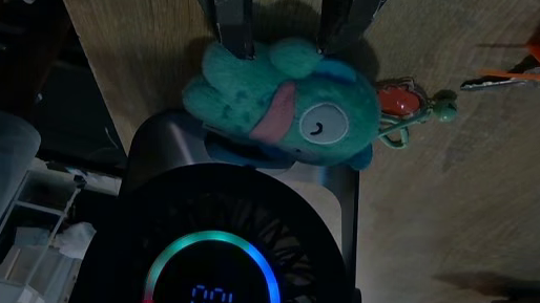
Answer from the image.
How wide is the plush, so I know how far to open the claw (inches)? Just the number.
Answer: 3.6
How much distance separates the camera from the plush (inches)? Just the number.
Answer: 7.8
